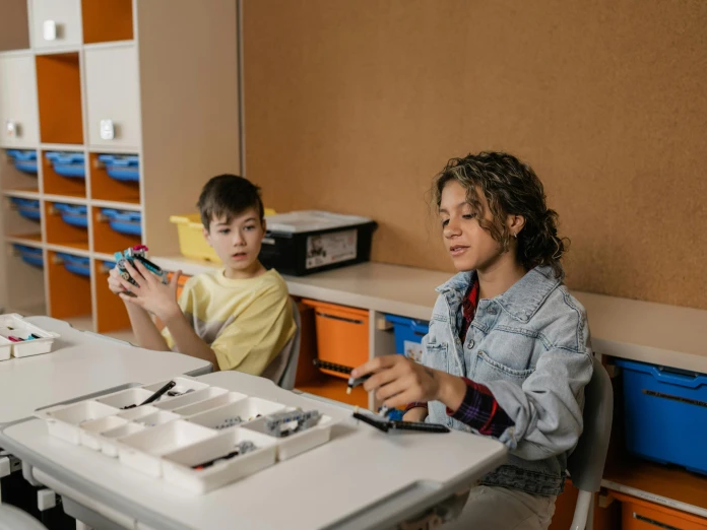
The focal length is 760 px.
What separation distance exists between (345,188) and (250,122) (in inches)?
22.5

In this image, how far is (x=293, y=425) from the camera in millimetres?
1150

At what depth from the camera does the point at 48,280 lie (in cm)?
337

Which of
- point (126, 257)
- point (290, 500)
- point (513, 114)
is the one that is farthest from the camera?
point (513, 114)

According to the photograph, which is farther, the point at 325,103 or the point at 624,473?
the point at 325,103

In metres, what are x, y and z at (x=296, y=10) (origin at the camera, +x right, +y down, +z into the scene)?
(-0.23, -1.00, 3.00)

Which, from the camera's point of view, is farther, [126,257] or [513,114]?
[513,114]

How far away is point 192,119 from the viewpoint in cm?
302

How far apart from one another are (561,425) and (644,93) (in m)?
1.28

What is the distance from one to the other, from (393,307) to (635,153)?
84 cm

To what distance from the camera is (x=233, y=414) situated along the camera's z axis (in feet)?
4.00

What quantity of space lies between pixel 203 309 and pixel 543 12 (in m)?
1.37

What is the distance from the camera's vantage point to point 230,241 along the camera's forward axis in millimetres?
2019

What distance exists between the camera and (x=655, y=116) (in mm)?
2173

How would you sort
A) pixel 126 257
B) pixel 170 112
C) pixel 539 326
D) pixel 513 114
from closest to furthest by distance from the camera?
pixel 539 326
pixel 126 257
pixel 513 114
pixel 170 112

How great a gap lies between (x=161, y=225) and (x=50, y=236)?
709 mm

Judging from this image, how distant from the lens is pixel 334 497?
0.97 metres

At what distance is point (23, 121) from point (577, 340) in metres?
2.80

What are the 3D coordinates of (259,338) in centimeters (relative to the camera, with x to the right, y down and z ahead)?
(-24, 19, 195)

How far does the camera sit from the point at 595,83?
227cm

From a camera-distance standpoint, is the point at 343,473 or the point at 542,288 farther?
the point at 542,288

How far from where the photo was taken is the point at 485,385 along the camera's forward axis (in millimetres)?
1257

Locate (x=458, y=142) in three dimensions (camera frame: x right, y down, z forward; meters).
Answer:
(0.36, -0.42, 2.61)
